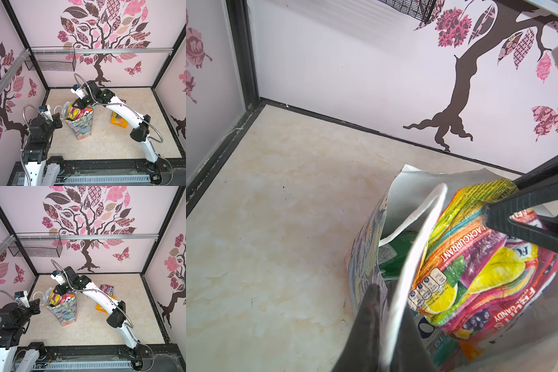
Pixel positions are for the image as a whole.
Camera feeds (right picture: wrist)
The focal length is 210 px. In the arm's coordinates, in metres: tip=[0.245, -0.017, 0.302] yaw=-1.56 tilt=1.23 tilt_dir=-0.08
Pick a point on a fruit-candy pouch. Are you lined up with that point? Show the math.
Fruit-candy pouch: at (468, 268)
Where the gripper would land if lowered straight down: (326, 359)
Error right in the picture ≈ 0.077 m
Error up in the picture ≈ 0.032 m
Picture right, in the arm's axes = (cos(yaw), sin(yaw)) = (cos(-1.56), sin(-1.56)) = (0.011, -1.000)
Picture up, in the arm's axes = (-sin(yaw), cos(yaw)) = (1.000, 0.011)
Move = error right × picture right + error up × picture up = 0.077 × (0.011, -1.000) + 0.032 × (1.000, 0.011) = (0.033, -0.077) m
Goal = tip + move = (0.245, -0.017) + (0.033, -0.077) = (0.278, -0.094) m
Distance to move = √(0.033² + (-0.077)²) = 0.084 m
Lined up (within 0.02 m)? 0.084 ≥ 0.02, so no
